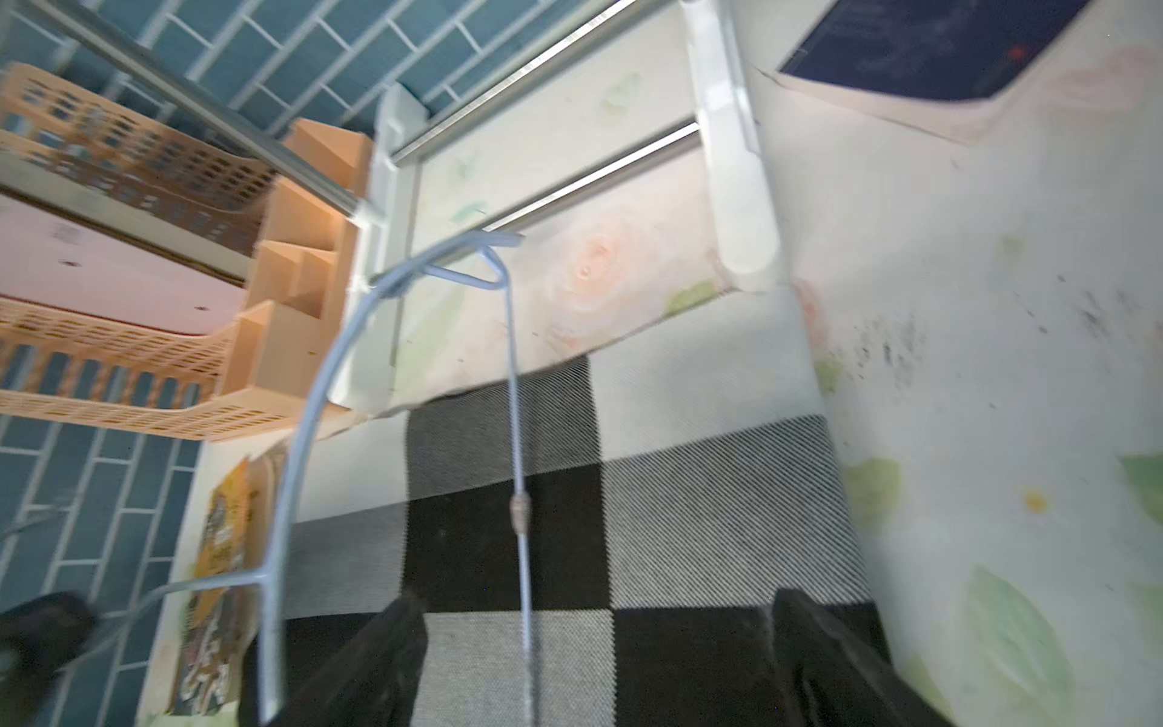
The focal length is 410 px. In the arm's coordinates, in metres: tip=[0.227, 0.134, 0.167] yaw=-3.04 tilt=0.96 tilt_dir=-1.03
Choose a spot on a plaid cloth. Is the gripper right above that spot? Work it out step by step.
Plaid cloth: at (688, 493)
Spot straight below the gripper: (729, 579)
Gap right in the image: about -0.017 m
Gap up in the image: about 0.039 m
Image right, in the arm's axes = (cos(yaw), sin(yaw)) = (cos(-3.04), sin(-3.04)) = (-0.995, -0.101)
Image up, in the arm's axes = (-sin(yaw), cos(yaw)) = (0.101, -0.995)
Move = gap right * image right + gap up * image up = -0.017 * (-0.995, -0.101) + 0.039 * (0.101, -0.995) = (0.021, -0.037) m
Target = tip + move = (0.227, 0.134) + (0.021, -0.037) = (0.248, 0.097) m
Distance to move = sqrt(0.021^2 + (-0.037)^2) = 0.043 m
Lined up (within 0.02 m)? 0.043 >= 0.02, so no
